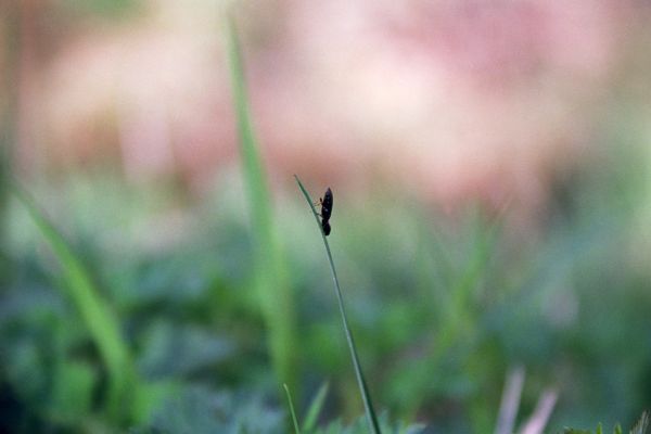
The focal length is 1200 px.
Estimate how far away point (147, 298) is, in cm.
30.7
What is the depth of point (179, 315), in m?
0.310
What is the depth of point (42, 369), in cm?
26.7
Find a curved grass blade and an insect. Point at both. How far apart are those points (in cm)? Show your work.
Curved grass blade: pixel (265, 229), depth: about 27.2 cm
Insect: pixel (326, 211), depth: about 22.2 cm
Difference across the image: about 1.4 cm
Depth difference = 27.2 - 22.2 = 5.0 cm
Total distance = sqrt(difference across the image^2 + depth difference^2) = sqrt(1.4^2 + 5.0^2) = 5.2 cm
